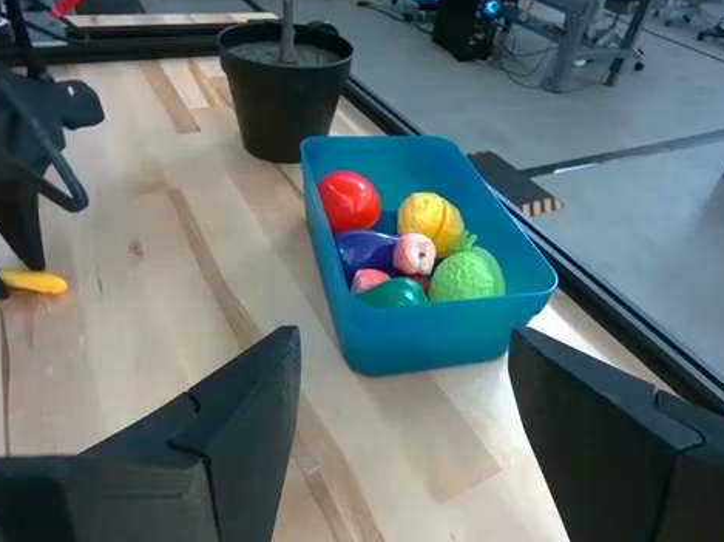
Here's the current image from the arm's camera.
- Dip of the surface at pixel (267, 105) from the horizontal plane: 77°
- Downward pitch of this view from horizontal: 41°
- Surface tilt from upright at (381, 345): 5°
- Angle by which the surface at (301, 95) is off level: 78°
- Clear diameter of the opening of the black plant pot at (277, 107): 0.111 metres
